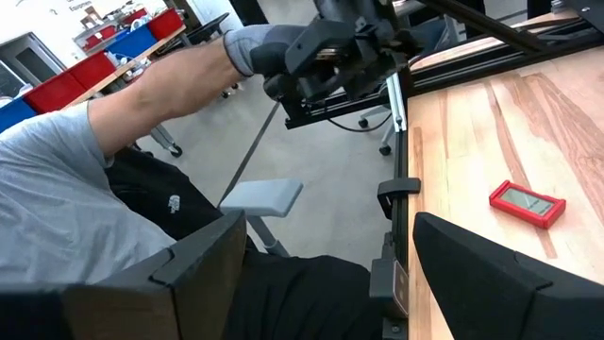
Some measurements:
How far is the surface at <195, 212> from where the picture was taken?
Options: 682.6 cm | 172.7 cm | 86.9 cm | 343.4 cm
86.9 cm
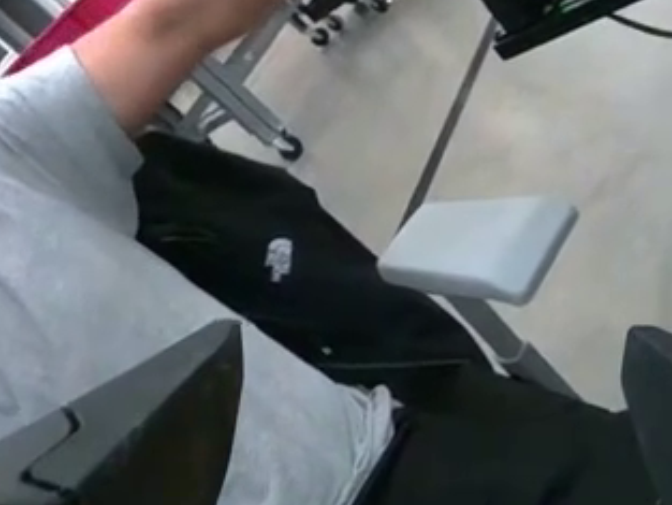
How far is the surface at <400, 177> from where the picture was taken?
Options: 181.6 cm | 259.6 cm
259.6 cm
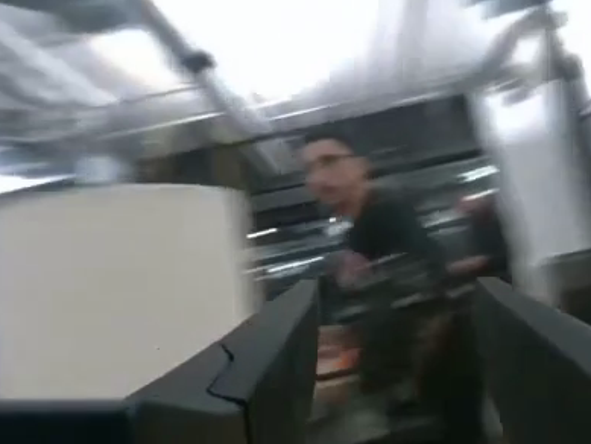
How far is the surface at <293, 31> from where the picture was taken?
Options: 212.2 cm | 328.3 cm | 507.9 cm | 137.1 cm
328.3 cm
